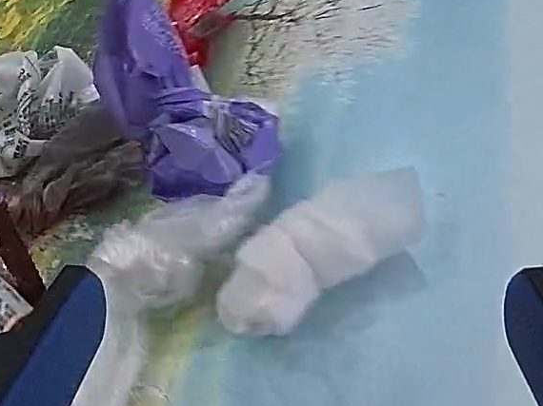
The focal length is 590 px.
real length of the white wad in cm? No need to be exact. -> ~8 cm
Tell me the width of the white wad in the real world. Use cm. No need to be exact. -> ~3 cm
How far from the camera would you say the white wad is in cm? No need to be exact. -> ~18 cm
